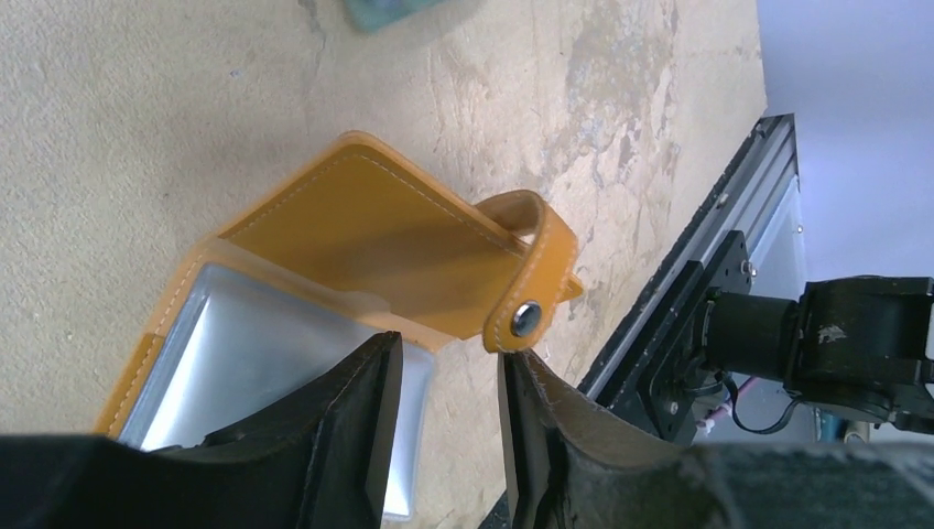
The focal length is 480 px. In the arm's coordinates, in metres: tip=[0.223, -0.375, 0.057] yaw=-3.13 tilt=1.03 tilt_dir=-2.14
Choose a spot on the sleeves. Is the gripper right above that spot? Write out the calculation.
Sleeves: pixel (369, 237)
Spot straight below the gripper: (368, 325)
Offset right in the image ≈ -0.029 m
Offset up in the image ≈ 0.033 m
Image right, in the arm's axes = (cos(yaw), sin(yaw)) = (cos(-3.13), sin(-3.13)) = (-1.000, -0.012)
Image up, in the arm's axes = (-sin(yaw), cos(yaw)) = (0.012, -1.000)
Move = offset right × image right + offset up × image up = -0.029 × (-1.000, -0.012) + 0.033 × (0.012, -1.000) = (0.029, -0.033) m
Target = tip + move = (0.223, -0.375) + (0.029, -0.033) = (0.252, -0.408) m
Length of the move = √(0.029² + (-0.033)²) = 0.044 m
Lined up (within 0.02 m)? 0.044 ≥ 0.02, so no
